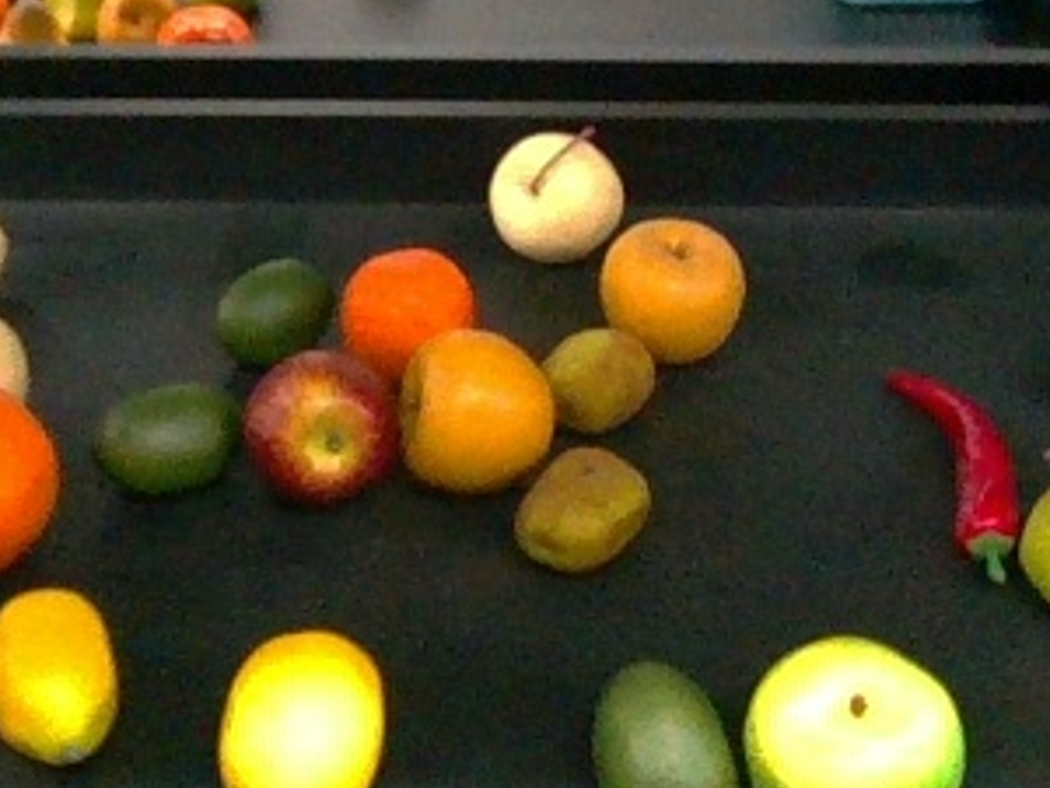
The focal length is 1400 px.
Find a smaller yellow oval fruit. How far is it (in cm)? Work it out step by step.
Position in the image: (54, 674)
Edge pixels: (49, 590), (49, 765)
Apparent span = 765 - 590 = 175 px
True span ≈ 7.5 cm
Distance = focal length * true span / apparent span = 1400 * 7.5 / 175 = 60.0 cm
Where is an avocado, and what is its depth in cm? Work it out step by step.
Position in the image: (666, 761)
Edge pixels: (596, 765), (736, 765)
Apparent span = 736 - 596 = 140 px
True span ≈ 5.6 cm
Distance = focal length * true span / apparent span = 1400 * 5.6 / 140 = 56.0 cm
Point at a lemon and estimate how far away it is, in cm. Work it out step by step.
Position in the image: (306, 733)
Edge pixels: (218, 737), (386, 737)
Apparent span = 386 - 218 = 168 px
True span ≈ 6.9 cm
Distance = focal length * true span / apparent span = 1400 * 6.9 / 168 = 57.5 cm
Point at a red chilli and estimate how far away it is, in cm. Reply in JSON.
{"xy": [985, 464], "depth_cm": 73.7}
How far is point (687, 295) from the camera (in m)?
0.823
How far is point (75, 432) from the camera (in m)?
0.800
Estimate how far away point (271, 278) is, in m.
0.852
